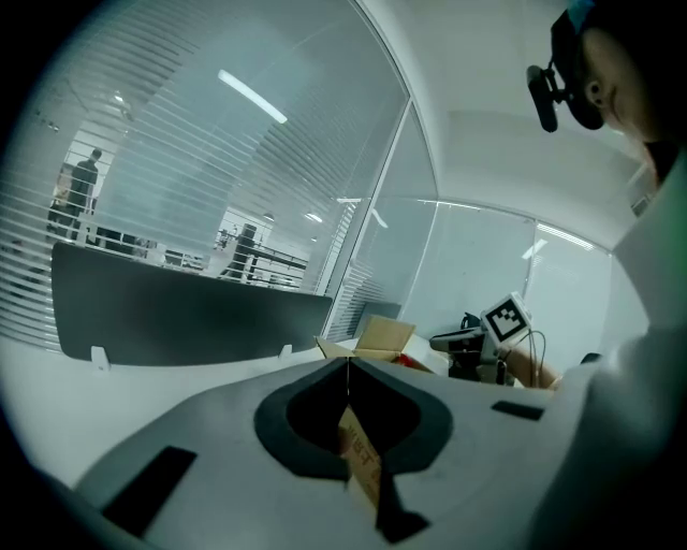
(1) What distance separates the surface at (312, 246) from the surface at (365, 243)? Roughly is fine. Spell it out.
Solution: Thirty-two centimetres.
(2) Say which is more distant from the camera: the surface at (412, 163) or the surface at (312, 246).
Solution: The surface at (412, 163).
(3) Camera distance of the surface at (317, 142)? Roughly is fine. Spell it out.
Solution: Forty-five centimetres.
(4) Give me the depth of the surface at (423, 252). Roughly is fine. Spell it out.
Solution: One hundred seventy-nine centimetres.
